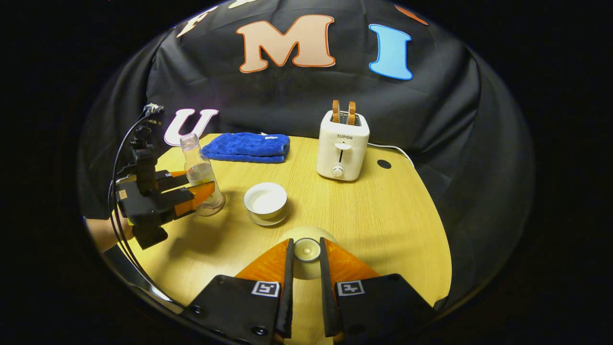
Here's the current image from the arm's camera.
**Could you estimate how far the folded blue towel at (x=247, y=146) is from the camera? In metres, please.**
approx. 0.531 m

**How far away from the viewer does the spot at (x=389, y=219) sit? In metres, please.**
approx. 0.328 m

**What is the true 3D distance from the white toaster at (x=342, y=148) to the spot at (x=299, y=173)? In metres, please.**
approx. 0.175 m

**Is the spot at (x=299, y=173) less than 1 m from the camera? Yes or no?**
yes

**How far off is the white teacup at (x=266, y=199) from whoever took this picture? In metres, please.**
approx. 0.320 m

